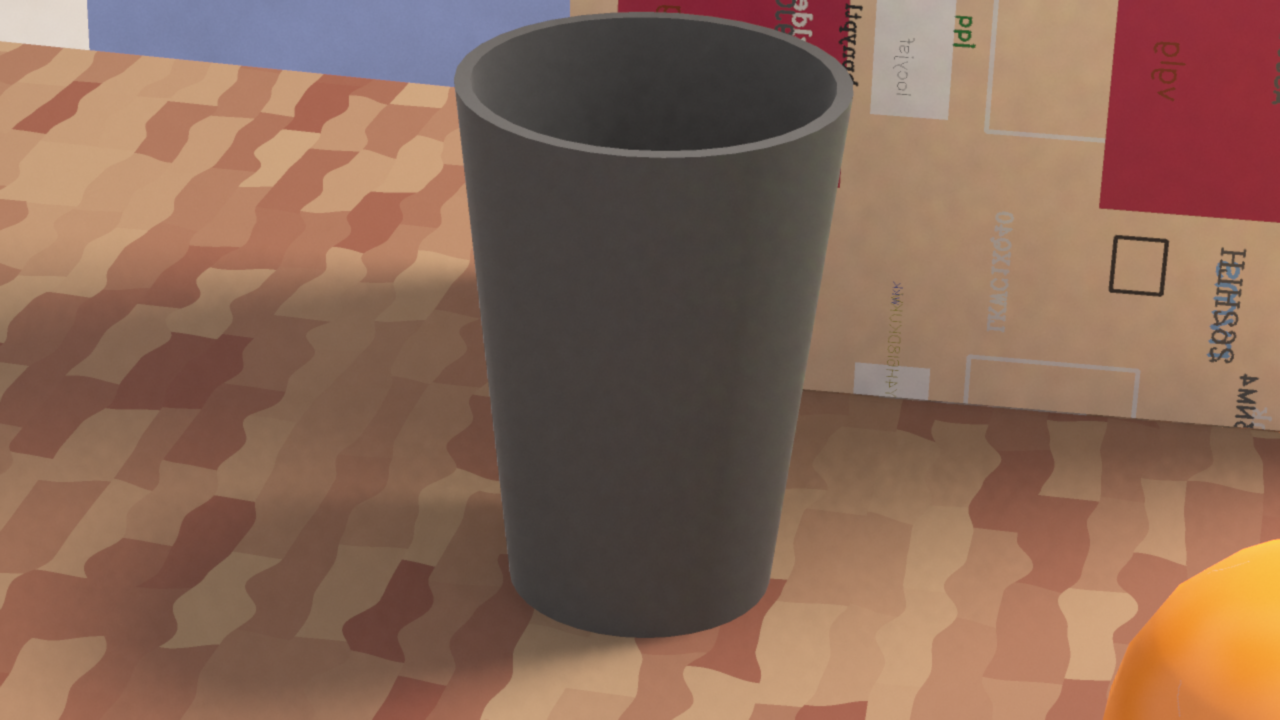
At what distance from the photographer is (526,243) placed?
58.9cm

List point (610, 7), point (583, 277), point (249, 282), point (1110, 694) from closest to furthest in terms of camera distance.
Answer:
point (1110, 694), point (583, 277), point (610, 7), point (249, 282)

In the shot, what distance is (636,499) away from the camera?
609 mm

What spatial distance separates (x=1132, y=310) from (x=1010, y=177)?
40mm

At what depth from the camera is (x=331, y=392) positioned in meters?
0.716

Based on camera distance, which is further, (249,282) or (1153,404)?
(249,282)

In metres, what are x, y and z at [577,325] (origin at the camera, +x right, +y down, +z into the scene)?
(-0.011, -0.006, 0.592)

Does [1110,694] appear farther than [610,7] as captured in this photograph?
No

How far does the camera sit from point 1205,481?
68.9 cm

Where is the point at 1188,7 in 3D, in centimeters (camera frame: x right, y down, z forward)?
(11.2, -7.2, 67.1)

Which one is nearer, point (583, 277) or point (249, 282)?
point (583, 277)

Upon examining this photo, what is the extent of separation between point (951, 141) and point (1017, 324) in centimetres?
4.4

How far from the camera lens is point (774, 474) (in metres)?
0.623

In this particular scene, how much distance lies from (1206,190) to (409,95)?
26.2cm

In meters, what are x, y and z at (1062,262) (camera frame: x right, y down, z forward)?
(0.090, -0.021, 0.699)

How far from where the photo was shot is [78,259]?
0.775 m

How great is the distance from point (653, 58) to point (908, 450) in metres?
0.113

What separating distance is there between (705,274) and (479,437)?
127 millimetres

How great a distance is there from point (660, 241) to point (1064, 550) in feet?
0.425

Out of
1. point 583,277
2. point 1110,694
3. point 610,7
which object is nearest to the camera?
point 1110,694

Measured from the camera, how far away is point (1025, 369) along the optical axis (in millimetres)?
711

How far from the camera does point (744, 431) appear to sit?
608mm

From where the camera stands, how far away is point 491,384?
62.1cm
